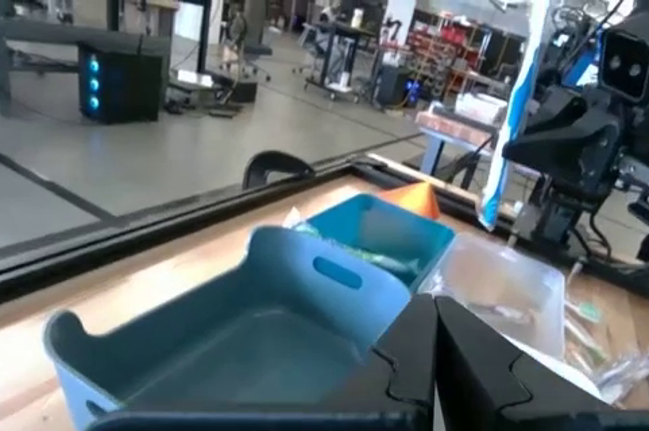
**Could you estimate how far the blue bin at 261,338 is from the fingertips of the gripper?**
27.6 cm

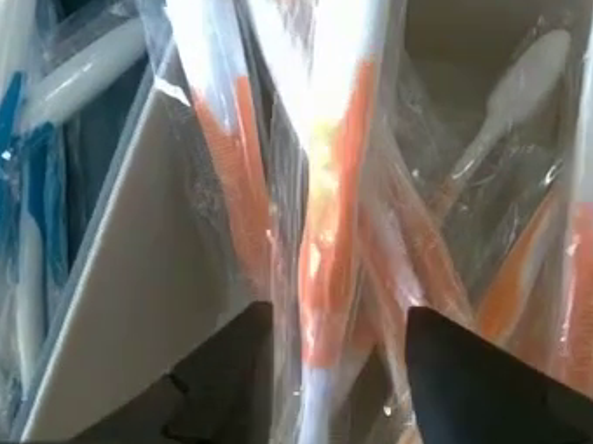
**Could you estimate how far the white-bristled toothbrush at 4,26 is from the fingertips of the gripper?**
13.6 cm

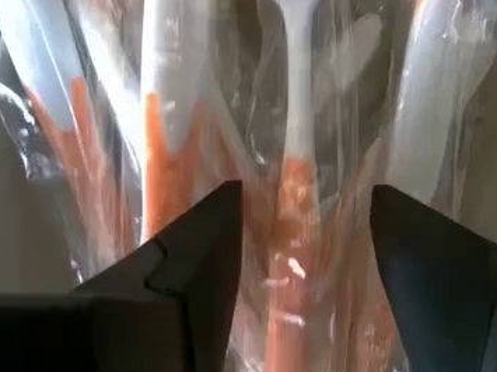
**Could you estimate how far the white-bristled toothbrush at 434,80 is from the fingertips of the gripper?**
4.2 cm

